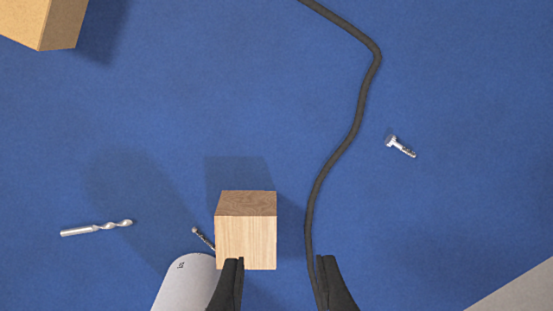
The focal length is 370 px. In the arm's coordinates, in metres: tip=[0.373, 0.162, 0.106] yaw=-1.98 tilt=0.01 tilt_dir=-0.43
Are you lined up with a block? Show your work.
Block: at (246, 228)
Spot straight below the gripper: (276, 144)
Offset right in the image ≈ -0.022 m
Offset up in the image ≈ -0.047 m
Image right, in the arm's axes = (cos(yaw), sin(yaw)) = (cos(-1.98), sin(-1.98)) = (-0.398, -0.917)
Image up, in the arm's axes = (-sin(yaw), cos(yaw)) = (0.917, -0.398)
Move = offset right · image right + offset up · image up = -0.022 · (-0.398, -0.917) + (-0.047) · (0.917, -0.398) = (-0.034, 0.039) m
Goal = tip + move = (0.373, 0.162) + (-0.034, 0.039) = (0.339, 0.201) m
Length of the move = √((-0.034)² + 0.039²) = 0.052 m
Lined up (within 0.02 m)? 0.052 ≥ 0.02, so no
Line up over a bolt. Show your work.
Bolt: at (394, 142)
Spot straight below the gripper: (276, 144)
Offset right in the image ≈ 0.086 m
Offset up in the image ≈ 0.001 m
Image right, in the arm's axes = (cos(yaw), sin(yaw)) = (cos(-1.98), sin(-1.98)) = (-0.398, -0.917)
Image up, in the arm's axes = (-sin(yaw), cos(yaw)) = (0.917, -0.398)
Move = offset right · image right + offset up · image up = 0.086 · (-0.398, -0.917) + 0.001 · (0.917, -0.398) = (-0.033, -0.079) m
Goal = tip + move = (0.373, 0.162) + (-0.033, -0.079) = (0.340, 0.083) m
Length of the move = √((-0.033)² + (-0.079)²) = 0.086 m
Lined up before the move (within 0.02 m)? 0.086 ≥ 0.02, so no
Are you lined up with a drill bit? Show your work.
Drill bit: at (94, 227)
Spot straight below the gripper: (276, 144)
Offset right in the image ≈ -0.147 m
Offset up in the image ≈ -0.064 m
Image right, in the arm's axes = (cos(yaw), sin(yaw)) = (cos(-1.98), sin(-1.98)) = (-0.398, -0.917)
Image up, in the arm's axes = (-sin(yaw), cos(yaw)) = (0.917, -0.398)
Move = offset right · image right + offset up · image up = -0.147 · (-0.398, -0.917) + (-0.064) · (0.917, -0.398) = (0.000, 0.160) m
Goal = tip + move = (0.373, 0.162) + (0.000, 0.160) = (0.373, 0.322) m
Length of the move = √(0.000² + 0.160²) = 0.160 m
Lined up (within 0.02 m)? 0.160 ≥ 0.02, so no
